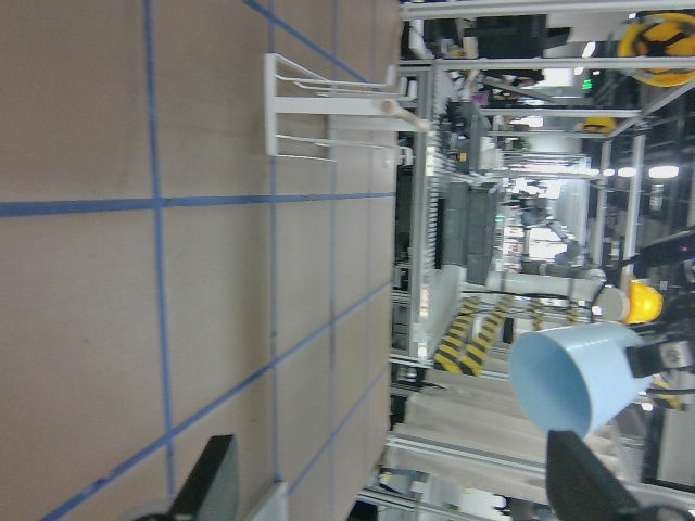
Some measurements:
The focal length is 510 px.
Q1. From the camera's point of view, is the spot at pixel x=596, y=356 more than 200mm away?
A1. Yep.

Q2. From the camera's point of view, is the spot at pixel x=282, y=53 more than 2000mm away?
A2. Nope.

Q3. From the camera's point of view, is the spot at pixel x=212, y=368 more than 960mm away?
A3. Nope.

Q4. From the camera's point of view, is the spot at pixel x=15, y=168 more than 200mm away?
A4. Yep.

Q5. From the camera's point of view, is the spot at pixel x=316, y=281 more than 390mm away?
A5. Yep.

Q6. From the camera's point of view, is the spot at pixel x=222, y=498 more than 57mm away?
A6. Yep.

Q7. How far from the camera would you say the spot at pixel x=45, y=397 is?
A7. Approximately 388mm.

